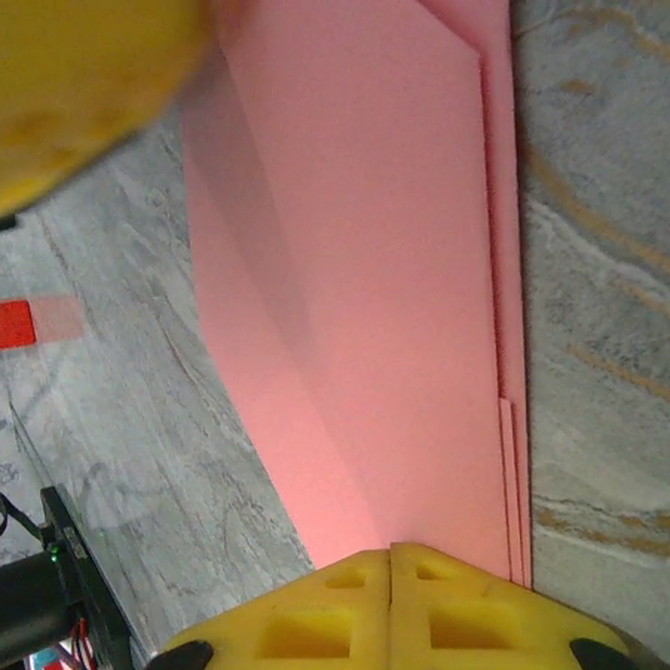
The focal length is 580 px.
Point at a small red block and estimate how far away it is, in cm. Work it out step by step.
Location: (2, 323)
Edge pixels: (0, 301), (7, 348)
Size in the image = √((7 − 0)² + (348 − 301)²) = 48 px
Actual size ≈ 3.0 cm
Depth = focal length × actual size ÷ size in the image = 580 × 3.0 ÷ 48 = 36.2 cm
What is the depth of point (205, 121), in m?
0.12
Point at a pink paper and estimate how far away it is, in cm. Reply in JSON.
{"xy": [355, 281], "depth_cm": 9.1}
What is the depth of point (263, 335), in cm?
12.1
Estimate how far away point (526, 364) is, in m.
0.07
